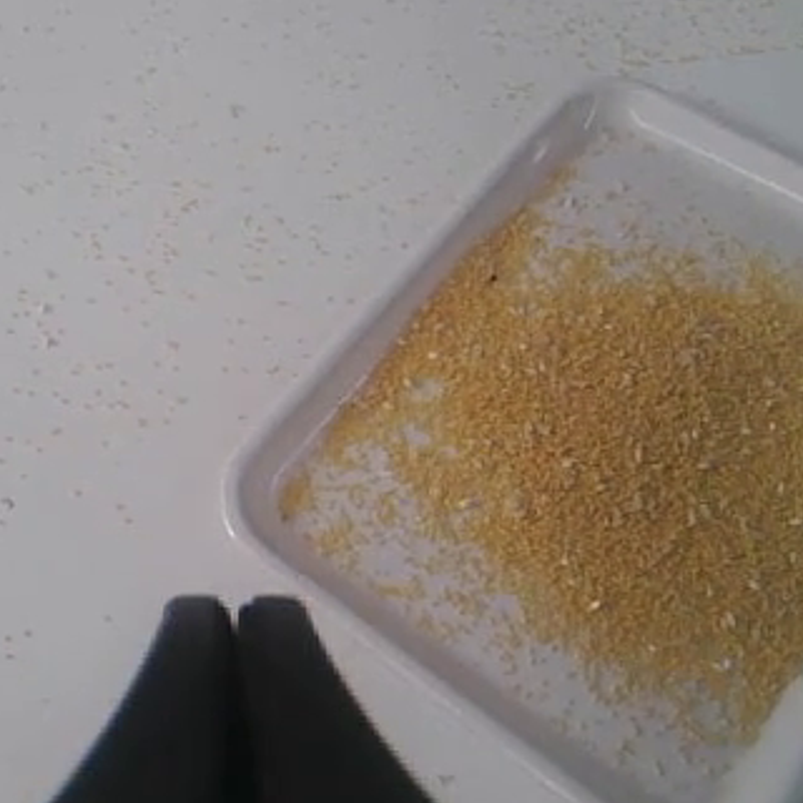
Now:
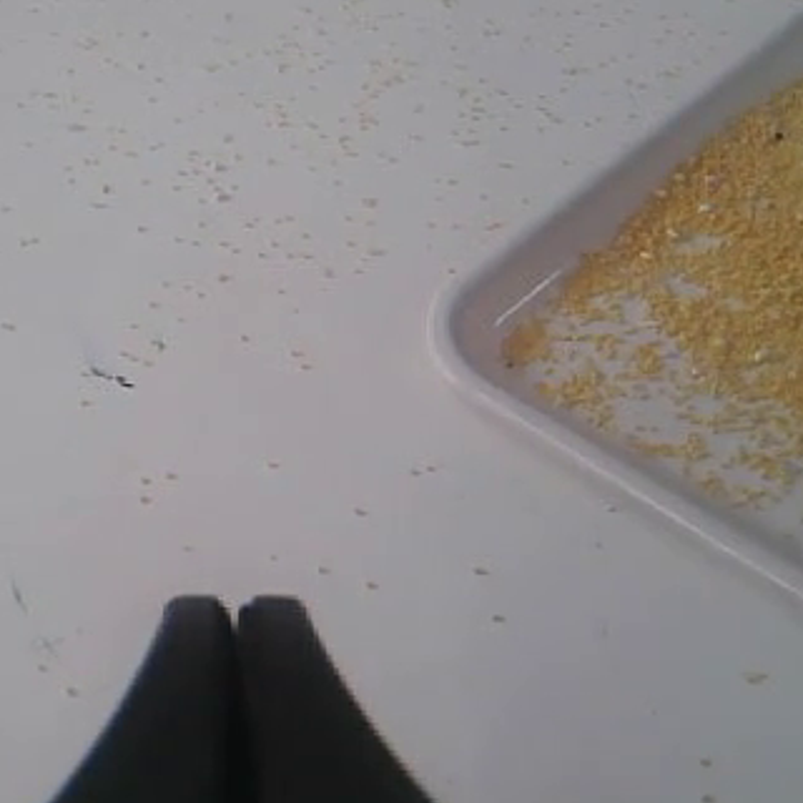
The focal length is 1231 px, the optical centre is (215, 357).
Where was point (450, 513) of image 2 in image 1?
hidden
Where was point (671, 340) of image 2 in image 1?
[402, 488]
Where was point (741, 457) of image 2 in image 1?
[446, 596]
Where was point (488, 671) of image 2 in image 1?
hidden
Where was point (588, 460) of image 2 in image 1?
[338, 609]
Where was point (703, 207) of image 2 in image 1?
[432, 354]
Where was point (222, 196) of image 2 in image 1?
[50, 341]
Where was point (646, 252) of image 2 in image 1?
[387, 401]
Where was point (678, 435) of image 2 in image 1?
[404, 577]
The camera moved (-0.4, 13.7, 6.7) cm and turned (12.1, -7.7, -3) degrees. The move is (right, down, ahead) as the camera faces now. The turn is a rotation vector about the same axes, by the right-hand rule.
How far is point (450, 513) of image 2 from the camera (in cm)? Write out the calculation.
Same point in image 1: hidden, so can't triangulate
Depth by eye ≈ 28.5 cm
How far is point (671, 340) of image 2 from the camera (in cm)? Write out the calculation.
Same point in image 1: (402, 488)
Lens distortion: small
Without the rotation = (402, 488) rotated by (-12.1, 7.7, 3) degrees = (575, 785)
Disparity in y = 785 - 340 = 445 px
Pixels from centre = 785 - 357 = 428 px
Depth = (focal length × move down - pixels from centre × move ahead) / disparity = (1231 × 13.7 - 428 × 6.7) / 445 = (16864.7 - 2867.6) / 445 = 13997.1 / 445 = 31.5 cm
